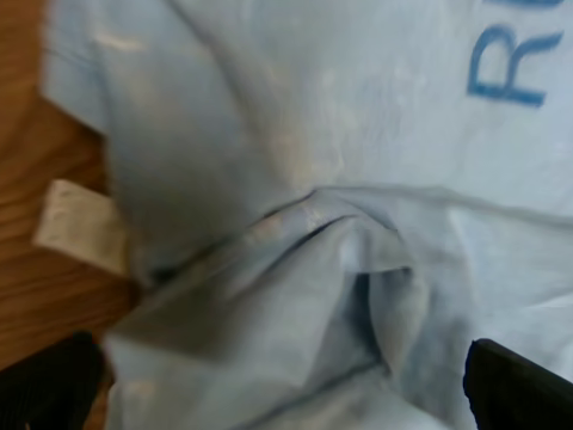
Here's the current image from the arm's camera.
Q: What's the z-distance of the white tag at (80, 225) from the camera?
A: 14.9 cm
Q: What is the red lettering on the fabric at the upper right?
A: The lettering is blue, not red.
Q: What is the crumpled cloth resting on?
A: The crumpled cloth is resting on a brown wood-grain surface.
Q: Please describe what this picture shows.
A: The picture shows a close, blurry view of crumpled light blue fabric with printed lettering and a pale tag on a brown wood-grain surface, with dark gripper tips at the lower corners.
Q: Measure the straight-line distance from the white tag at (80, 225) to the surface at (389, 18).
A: 14.3 cm
